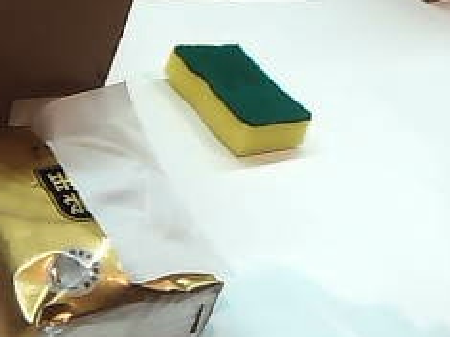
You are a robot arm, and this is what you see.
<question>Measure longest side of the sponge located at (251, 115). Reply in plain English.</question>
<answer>The length of the sponge located at (251, 115) is about 5 inches.</answer>
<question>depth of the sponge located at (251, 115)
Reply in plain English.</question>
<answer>From where the picture was taken, the sponge located at (251, 115) is about 25 inches away.</answer>
